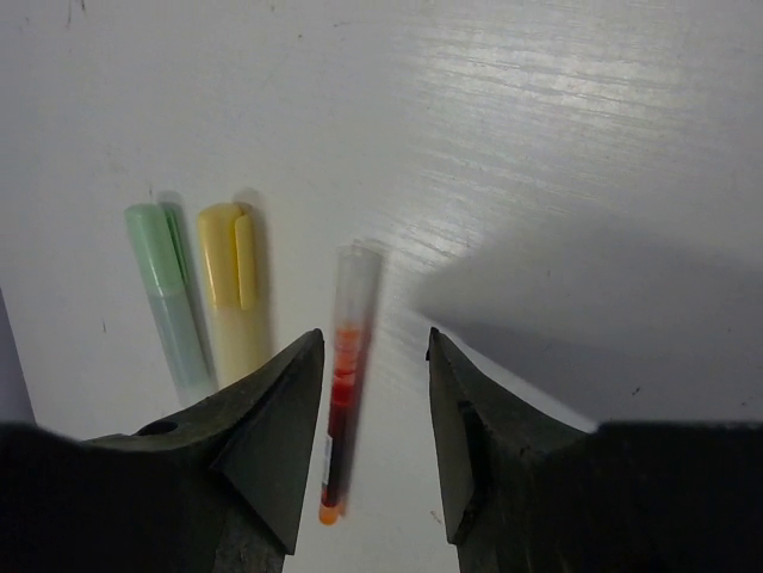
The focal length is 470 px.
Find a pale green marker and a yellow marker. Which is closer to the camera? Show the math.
Pale green marker: at (152, 226), depth ≈ 21.9 cm
Yellow marker: at (227, 227), depth ≈ 18.4 cm
Compare the depths: 18.4 < 21.9
Closer to the camera: yellow marker
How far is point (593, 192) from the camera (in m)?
0.110
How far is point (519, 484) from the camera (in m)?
0.049
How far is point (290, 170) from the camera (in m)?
0.167
